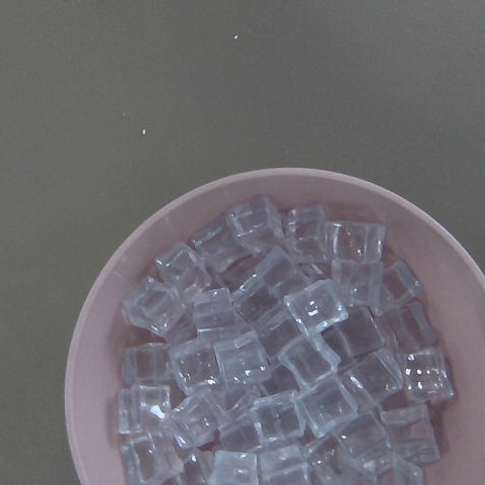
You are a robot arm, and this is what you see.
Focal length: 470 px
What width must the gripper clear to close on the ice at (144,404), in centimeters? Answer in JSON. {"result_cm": 2.7}
